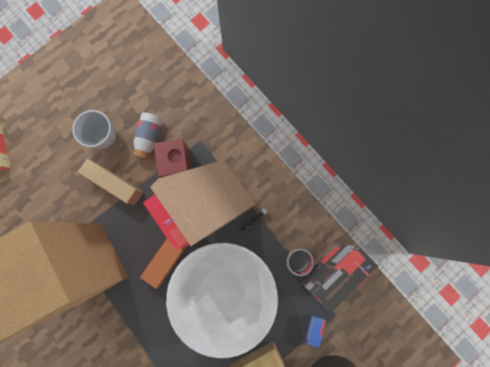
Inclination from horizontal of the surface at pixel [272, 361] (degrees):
0
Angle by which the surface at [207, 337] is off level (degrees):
59
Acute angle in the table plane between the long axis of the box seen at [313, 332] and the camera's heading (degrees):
15
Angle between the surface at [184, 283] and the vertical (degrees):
36
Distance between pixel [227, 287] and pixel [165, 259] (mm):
131
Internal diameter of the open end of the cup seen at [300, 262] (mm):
44
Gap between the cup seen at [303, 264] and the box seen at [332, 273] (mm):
8
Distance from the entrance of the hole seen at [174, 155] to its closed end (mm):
12
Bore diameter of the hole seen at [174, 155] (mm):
27
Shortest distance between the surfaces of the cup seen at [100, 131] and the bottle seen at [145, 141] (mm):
38
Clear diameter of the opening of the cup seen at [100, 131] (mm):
67
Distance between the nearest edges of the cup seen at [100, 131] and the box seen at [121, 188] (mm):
22
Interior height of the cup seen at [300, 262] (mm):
44
